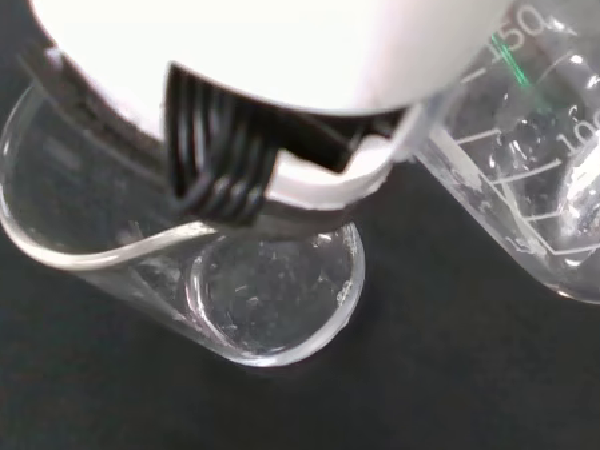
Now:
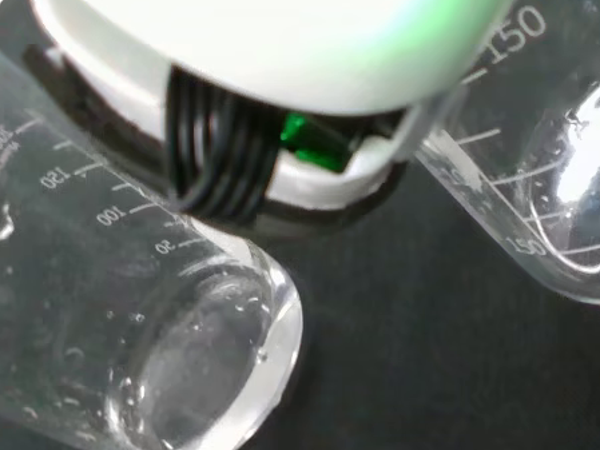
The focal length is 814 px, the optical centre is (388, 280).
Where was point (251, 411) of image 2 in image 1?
[328, 332]
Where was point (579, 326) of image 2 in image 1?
[584, 322]
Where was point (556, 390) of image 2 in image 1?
[565, 362]
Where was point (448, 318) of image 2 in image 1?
[487, 292]
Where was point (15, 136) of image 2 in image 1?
hidden
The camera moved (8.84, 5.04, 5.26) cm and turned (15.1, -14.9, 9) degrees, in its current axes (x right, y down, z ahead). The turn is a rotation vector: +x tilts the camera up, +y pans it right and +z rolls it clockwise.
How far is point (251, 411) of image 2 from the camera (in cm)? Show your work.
In image 1: (328, 332)
Lens distortion: small
With the camera's turn undone = (328, 332) rotated by (-15.1, 14.9, -9) degrees = (572, 552)
Disparity in x = 572 - 251 = 321 px
Pixels from centre = 572 - 388 = 184 px
Depth = (focal length · move right - pixels from centre · move ahead) / disparity = (814 · 8.84 - 184 · 5.26) / 321 = (7195.76 - 967.84) / 321 = 6227.92 / 321 = 19.4 cm
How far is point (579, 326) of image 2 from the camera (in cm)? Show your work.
In image 1: (584, 322)
Lens distortion: small
With the camera's turn undone = (584, 322) rotated by (-15.1, 14.9, -9) degrees = (869, 507)
Disparity in x = 869 - 579 = 290 px
Pixels from centre = 869 - 388 = 481 px
Depth = (focal length · move right - pixels from centre · move ahead) / disparity = (814 · 8.84 - 481 · 5.26) / 290 = (7195.76 - 2530.06) / 290 = 4665.7 / 290 = 16.1 cm
